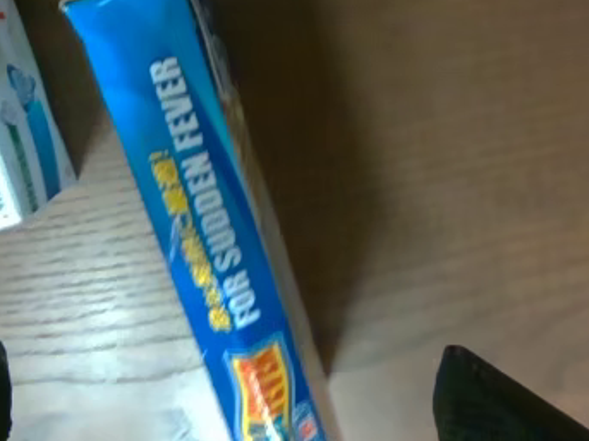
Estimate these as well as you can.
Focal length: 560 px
In this picture, how far from the camera is pixel 225,120? A rough figure will do. Answer in a sentence.
Answer: Pixel 225,120 sits 11 centimetres from the camera.
How much more depth does pixel 78,386 have than pixel 141,110? A rough figure will do. Answer in a sentence.
Answer: Relative to the camera, pixel 78,386 is deeper than pixel 141,110 by 14 centimetres.
need distance pixel 225,120 to pixel 30,369
A rough figure will do. Answer in a sentence.
Answer: The distance of pixel 225,120 from pixel 30,369 is about 19 centimetres.
i need the depth for pixel 570,136
A rough figure will do. Answer in a sentence.
Answer: Seen from the camera, pixel 570,136 lies at a depth of 22 centimetres.
What's the range from the camera to pixel 30,369? A rough figure will do. Answer in a sentence.
Answer: The depth of pixel 30,369 is 25 centimetres.
From where the camera sits, does pixel 526,26 lie nearer than pixel 222,229? Write 1 for yes and 0 for no.
Answer: 0
